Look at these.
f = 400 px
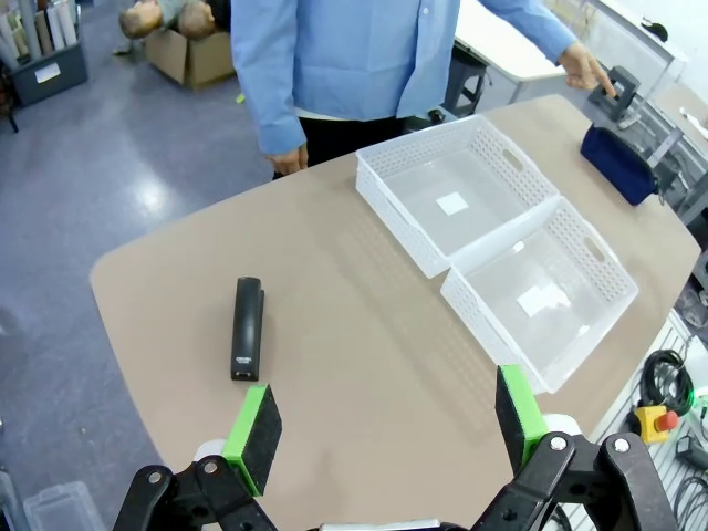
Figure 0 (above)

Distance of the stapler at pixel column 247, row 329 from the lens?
around 43.6 cm
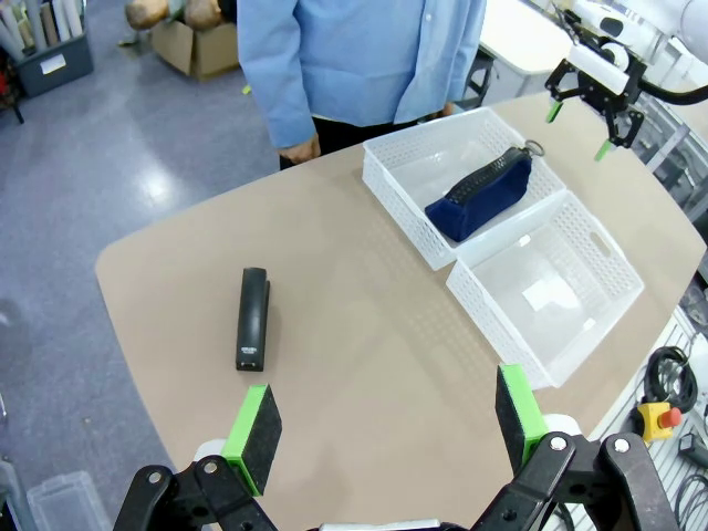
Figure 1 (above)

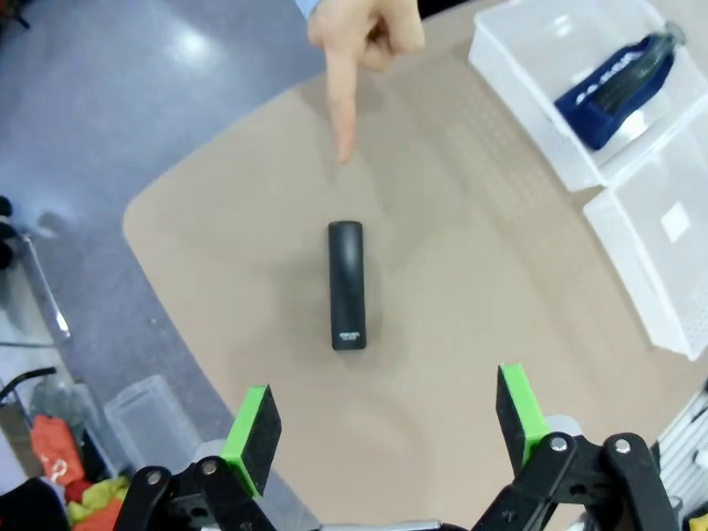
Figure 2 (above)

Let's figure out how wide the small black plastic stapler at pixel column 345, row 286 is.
around 2.8 cm
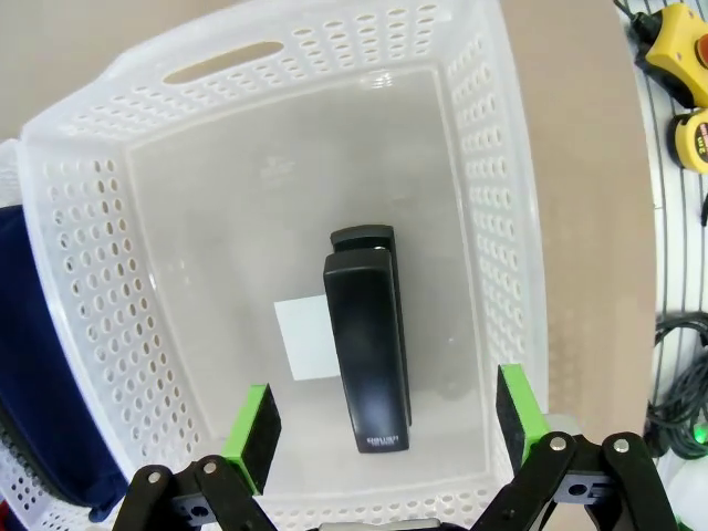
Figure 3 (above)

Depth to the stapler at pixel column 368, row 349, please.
around 17.9 cm
